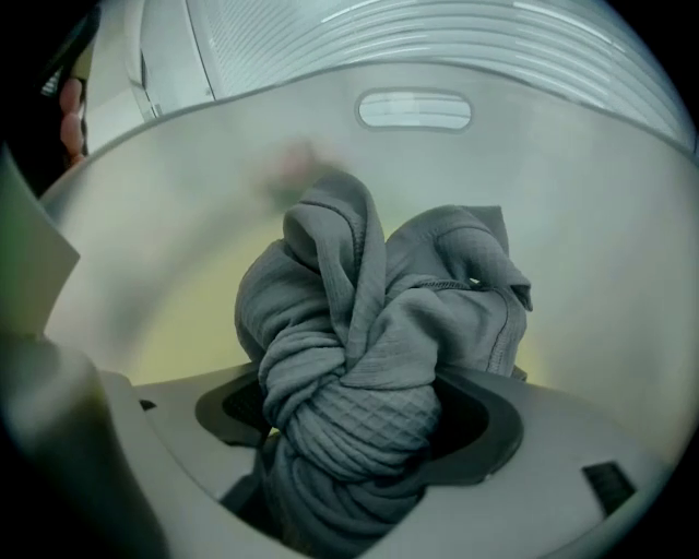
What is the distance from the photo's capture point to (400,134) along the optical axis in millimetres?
213

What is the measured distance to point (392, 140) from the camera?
0.709 feet
